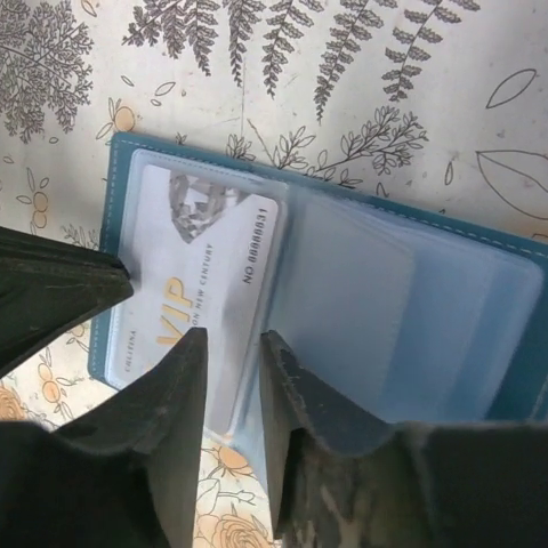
Operator: How far ahead of the fingertips, in the direction they point, is the white credit card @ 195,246?
(A) 6.0 cm
(B) 3.4 cm
Robot: B
Operator: With respect to the gripper, is the card holder @ 430,308 located on the left or on the right?
(A) right
(B) left
Robot: A
Operator: Gripper needs to go left or right to reach the white credit card?
(A) left
(B) right
Robot: A
